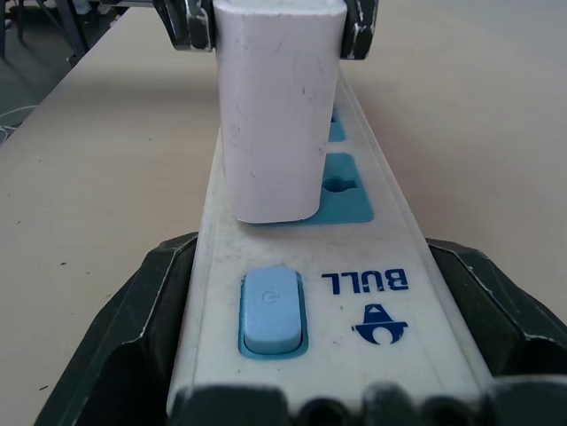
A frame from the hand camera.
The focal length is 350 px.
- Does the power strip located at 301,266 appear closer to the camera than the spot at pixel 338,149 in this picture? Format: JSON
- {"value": true}
